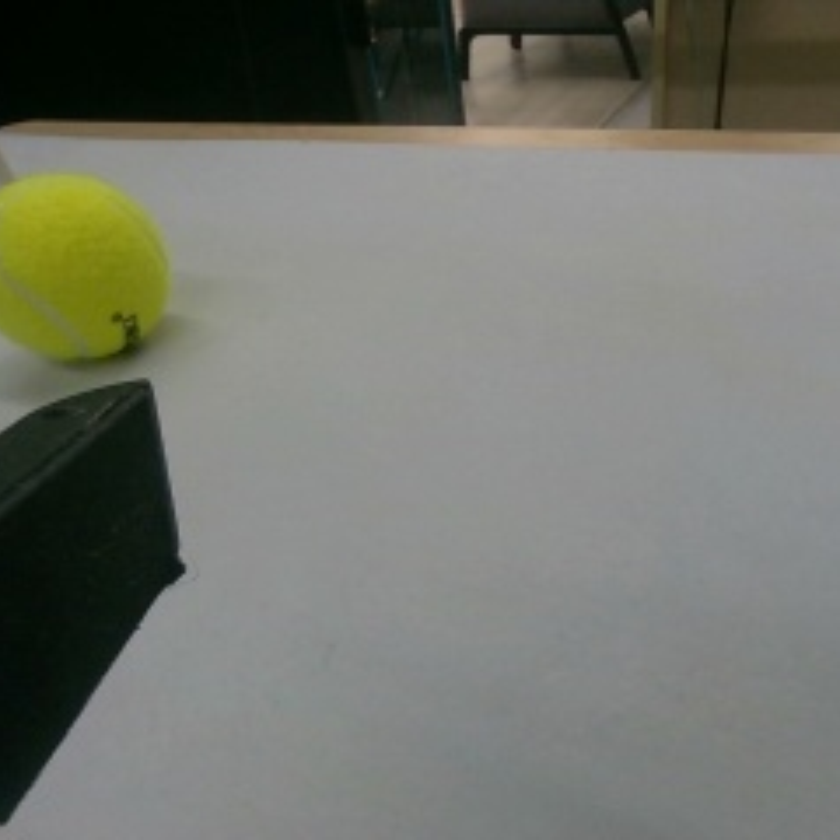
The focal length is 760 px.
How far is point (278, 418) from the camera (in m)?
0.25
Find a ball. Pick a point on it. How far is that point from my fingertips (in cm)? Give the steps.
Where the fingertips would meet: at (552, 463), depth ≈ 11.2 cm
Ball: at (71, 264), depth ≈ 25.0 cm
Forward = object depth − fingertip depth = 25.0 − 11.2 = 13.8 cm
Right of the fingertips ≈ -14.8 cm
Down from the fingertips ≈ -5.8 cm
Total distance = √(forward² + right² + down²) = √(13.8² + (-14.8)² + (-5.8)²) = 21.1 cm
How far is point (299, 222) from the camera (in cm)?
38.2
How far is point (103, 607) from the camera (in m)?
0.07
